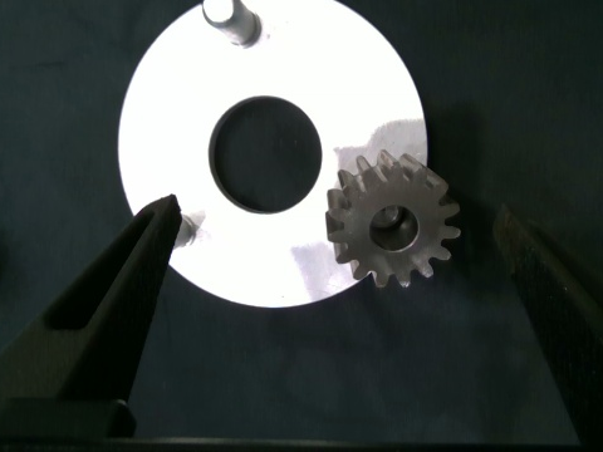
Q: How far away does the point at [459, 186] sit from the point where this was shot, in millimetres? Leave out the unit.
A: 171
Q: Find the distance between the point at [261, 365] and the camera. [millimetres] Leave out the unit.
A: 199
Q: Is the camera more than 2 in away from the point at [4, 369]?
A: Yep.
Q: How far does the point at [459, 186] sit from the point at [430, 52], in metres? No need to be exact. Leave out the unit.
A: 0.06
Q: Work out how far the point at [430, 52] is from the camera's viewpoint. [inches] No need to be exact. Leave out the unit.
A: 6
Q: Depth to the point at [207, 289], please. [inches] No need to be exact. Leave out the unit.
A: 7
